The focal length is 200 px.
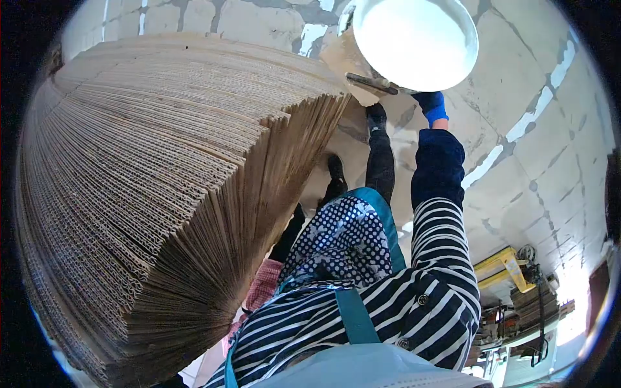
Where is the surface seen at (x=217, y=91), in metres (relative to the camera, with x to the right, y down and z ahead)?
(-0.140, -0.150, 0.226)

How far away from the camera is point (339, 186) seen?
1097 mm

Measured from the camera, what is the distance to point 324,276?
1.517 ft

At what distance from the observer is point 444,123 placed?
0.401m

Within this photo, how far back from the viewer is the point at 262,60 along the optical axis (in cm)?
46.5

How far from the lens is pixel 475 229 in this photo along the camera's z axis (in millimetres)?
1143

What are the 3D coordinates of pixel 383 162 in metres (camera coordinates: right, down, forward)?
(0.245, -0.133, 0.698)

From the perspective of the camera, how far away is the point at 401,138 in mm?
878

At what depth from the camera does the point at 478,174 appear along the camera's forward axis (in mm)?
837

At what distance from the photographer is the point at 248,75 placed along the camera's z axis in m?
0.300

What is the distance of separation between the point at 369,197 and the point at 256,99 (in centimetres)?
45.2

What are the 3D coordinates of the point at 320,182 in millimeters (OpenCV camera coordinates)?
(23, -88, 1082)

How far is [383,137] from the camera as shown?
0.766m
